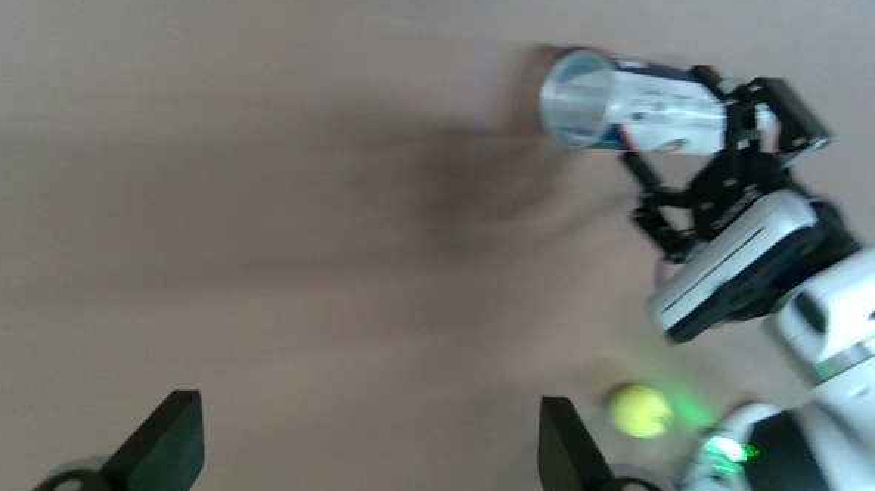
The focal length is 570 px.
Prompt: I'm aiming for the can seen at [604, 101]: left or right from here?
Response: right

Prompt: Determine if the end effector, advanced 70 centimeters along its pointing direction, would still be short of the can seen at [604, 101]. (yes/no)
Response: no

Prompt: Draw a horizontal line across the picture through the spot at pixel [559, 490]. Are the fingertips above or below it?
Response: above

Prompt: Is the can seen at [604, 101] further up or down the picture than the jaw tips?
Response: up

